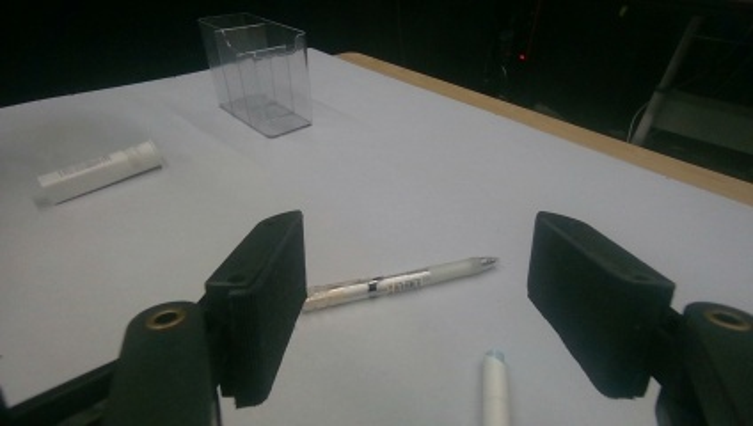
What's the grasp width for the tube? Roughly 0.9 inches.
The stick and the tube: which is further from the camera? The tube.
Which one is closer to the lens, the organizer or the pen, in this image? The pen.
